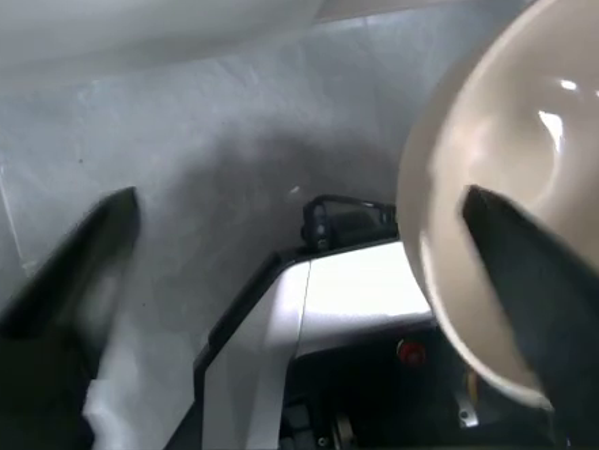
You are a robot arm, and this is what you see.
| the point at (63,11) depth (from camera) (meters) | 0.285 |
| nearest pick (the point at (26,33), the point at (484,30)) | point at (26,33) |
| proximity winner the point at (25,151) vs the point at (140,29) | point at (140,29) |
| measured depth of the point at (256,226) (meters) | 0.660 |
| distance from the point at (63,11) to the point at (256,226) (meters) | 0.412 |
